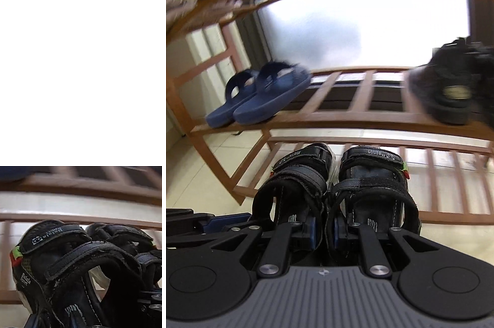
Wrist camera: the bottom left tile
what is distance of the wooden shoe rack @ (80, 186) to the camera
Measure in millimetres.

224 mm

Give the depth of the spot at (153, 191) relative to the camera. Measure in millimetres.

256 mm

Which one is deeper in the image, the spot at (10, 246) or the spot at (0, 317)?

The spot at (10, 246)

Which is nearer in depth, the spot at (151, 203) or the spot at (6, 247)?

The spot at (151, 203)

